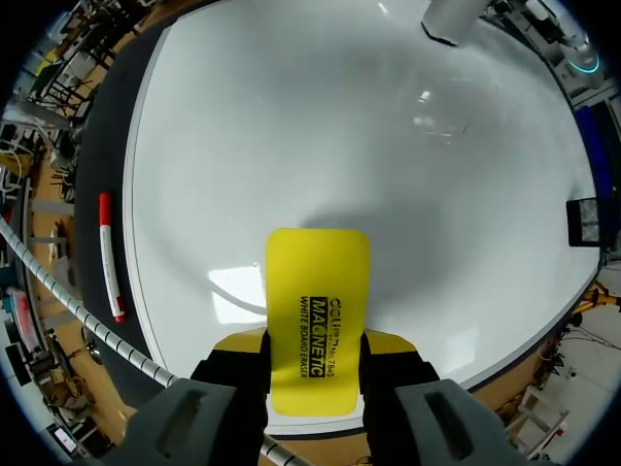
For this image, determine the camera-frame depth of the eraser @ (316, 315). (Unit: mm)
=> around 94mm
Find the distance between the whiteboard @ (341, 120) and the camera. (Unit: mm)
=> around 156mm
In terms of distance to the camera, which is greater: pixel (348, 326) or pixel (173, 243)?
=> pixel (173, 243)
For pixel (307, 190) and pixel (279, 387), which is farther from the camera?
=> pixel (307, 190)
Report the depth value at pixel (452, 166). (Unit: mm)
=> around 153mm
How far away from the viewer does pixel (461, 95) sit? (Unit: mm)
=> around 155mm
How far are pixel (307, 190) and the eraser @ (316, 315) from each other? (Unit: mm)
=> around 92mm
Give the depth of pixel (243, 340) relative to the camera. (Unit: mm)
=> around 83mm
